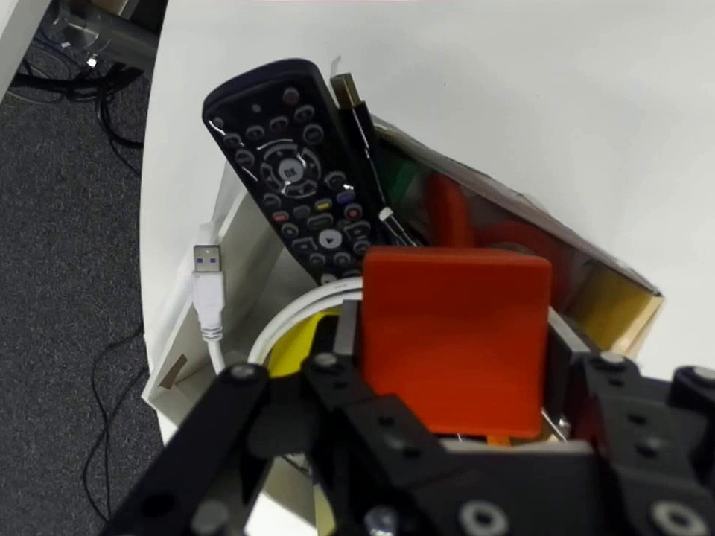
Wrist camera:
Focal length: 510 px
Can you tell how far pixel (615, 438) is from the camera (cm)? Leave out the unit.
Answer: 9.1
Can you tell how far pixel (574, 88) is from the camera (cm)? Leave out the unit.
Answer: 28.7
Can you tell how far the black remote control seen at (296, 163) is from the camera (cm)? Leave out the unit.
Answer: 20.5
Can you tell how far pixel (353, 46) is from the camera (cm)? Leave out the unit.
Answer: 31.1
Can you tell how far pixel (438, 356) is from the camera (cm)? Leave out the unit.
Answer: 15.0
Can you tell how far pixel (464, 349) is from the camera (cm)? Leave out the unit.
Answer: 14.9
